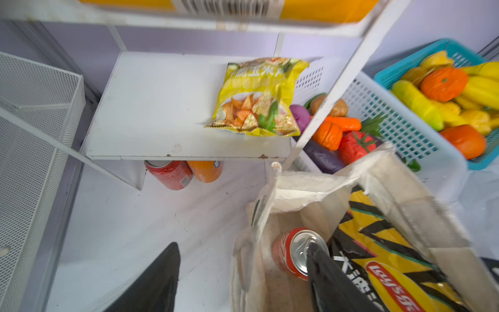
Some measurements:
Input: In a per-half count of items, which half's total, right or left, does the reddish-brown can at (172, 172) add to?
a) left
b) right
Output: a
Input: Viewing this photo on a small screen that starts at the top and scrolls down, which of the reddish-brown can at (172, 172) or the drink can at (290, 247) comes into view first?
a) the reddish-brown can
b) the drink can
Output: a
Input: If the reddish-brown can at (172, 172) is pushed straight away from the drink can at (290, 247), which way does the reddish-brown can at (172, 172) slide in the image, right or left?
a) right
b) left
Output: b
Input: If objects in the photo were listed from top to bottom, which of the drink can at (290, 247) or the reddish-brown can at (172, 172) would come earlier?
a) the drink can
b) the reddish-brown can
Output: b
